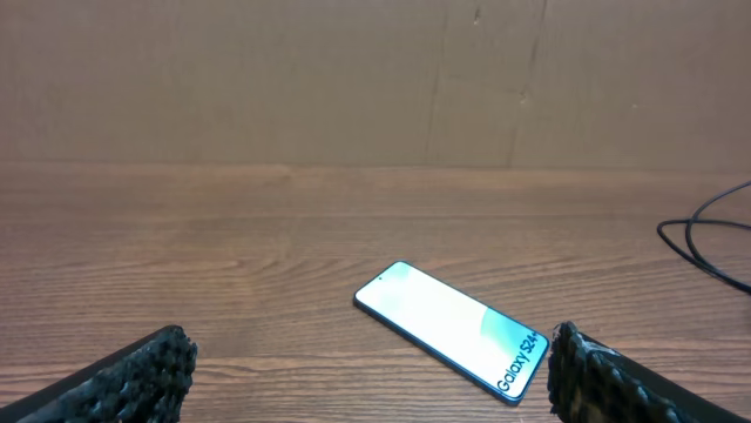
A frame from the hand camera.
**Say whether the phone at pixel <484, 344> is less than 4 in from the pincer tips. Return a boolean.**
false

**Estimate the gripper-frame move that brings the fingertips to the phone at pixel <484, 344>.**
3.4 in to the right; 6.2 in down; 6.2 in forward

